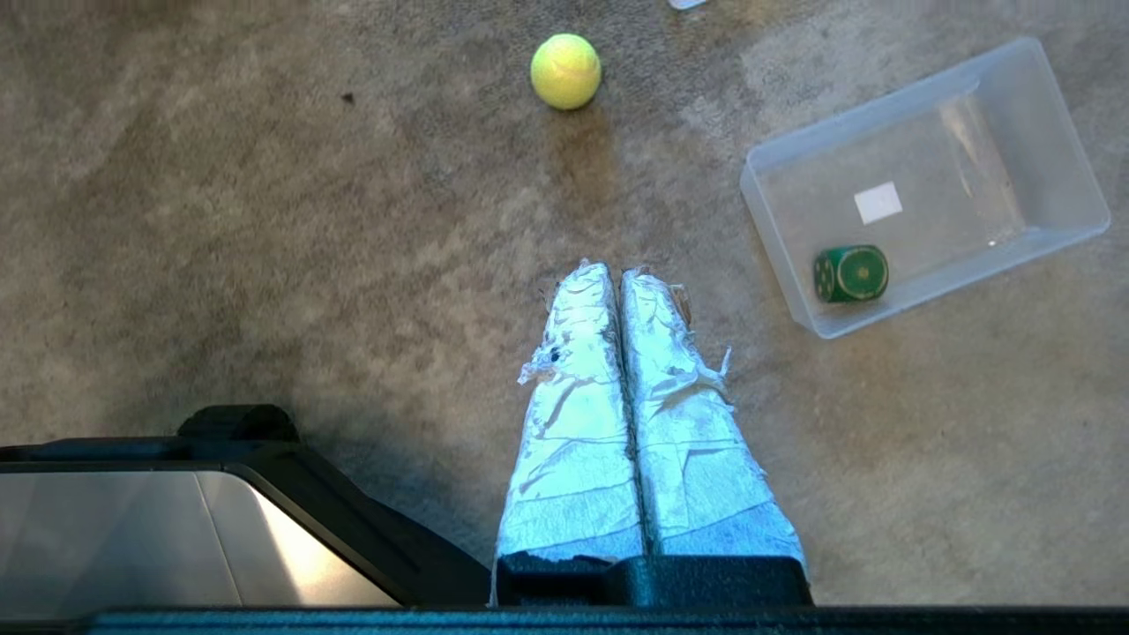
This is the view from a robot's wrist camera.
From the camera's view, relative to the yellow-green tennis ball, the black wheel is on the left.
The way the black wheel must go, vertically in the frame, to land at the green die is up.
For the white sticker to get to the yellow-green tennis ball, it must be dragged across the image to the left.
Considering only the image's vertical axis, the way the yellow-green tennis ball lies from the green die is up.
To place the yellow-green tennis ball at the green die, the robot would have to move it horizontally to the right in the image.
